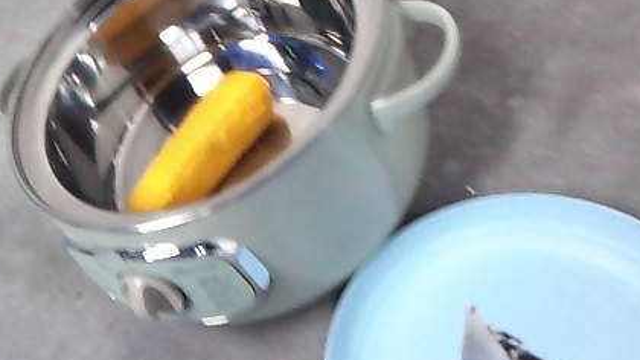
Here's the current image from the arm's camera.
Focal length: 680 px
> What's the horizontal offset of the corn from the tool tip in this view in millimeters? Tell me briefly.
Best guess: 18 mm left.
